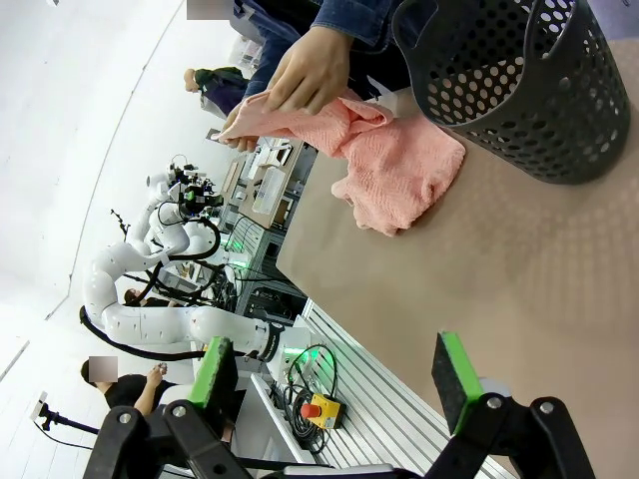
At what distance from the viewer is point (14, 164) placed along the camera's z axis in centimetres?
319.8

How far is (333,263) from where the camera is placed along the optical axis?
0.892 meters

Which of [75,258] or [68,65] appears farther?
[75,258]

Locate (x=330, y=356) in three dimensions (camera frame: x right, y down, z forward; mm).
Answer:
(32, 323, 1026)

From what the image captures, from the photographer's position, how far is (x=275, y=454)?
1009 mm

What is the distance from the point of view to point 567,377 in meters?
0.315

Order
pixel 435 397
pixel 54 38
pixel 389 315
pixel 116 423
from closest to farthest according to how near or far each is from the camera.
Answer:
1. pixel 116 423
2. pixel 435 397
3. pixel 389 315
4. pixel 54 38

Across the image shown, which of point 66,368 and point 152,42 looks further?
point 152,42

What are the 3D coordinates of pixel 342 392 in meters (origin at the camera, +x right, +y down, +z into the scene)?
(0.062, 0.395, 0.922)

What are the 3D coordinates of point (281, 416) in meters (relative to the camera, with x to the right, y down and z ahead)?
(-0.128, 0.558, 1.090)

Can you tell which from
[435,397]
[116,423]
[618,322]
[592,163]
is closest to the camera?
[116,423]

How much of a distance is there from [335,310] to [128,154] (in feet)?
12.888

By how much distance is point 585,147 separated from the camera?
29.8 cm

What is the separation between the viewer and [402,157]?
675 millimetres

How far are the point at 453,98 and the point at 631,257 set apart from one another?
0.297 metres

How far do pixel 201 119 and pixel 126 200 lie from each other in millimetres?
1325

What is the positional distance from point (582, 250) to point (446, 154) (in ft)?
1.102

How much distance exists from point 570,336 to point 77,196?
4.682m

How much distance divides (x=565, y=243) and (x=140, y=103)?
4.349 metres

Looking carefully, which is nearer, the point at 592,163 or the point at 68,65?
the point at 592,163

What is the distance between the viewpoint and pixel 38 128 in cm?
320.2

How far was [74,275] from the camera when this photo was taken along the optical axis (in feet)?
12.767

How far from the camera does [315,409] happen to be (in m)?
0.859
